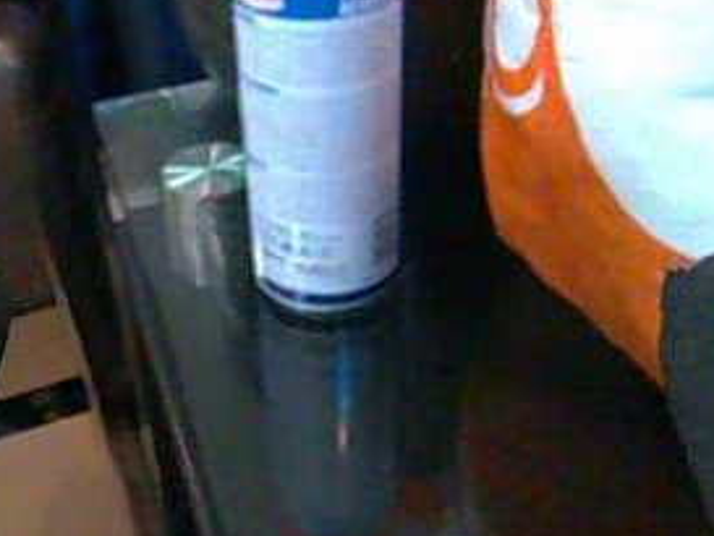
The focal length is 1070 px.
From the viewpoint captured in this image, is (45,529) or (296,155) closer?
(296,155)

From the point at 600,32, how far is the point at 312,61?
10.2 centimetres

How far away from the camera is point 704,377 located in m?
0.096

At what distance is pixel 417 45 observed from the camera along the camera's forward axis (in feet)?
1.335

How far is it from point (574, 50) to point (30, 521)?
0.577m

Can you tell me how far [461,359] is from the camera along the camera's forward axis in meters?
0.415

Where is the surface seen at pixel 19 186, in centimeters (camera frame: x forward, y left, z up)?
(98.7, 32.2, 7.7)

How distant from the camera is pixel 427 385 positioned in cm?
40.5

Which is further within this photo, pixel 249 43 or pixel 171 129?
pixel 171 129

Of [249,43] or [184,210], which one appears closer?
[249,43]

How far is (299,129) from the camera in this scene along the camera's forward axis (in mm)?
376

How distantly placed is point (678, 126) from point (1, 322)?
229 millimetres

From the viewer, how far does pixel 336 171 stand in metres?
0.389

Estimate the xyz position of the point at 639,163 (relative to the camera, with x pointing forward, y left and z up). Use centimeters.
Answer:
(30.5, -7.8, 2.9)

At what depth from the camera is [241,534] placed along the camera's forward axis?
1.181 ft

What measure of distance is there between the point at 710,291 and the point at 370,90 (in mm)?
283

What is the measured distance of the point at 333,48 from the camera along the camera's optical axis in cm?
35.5
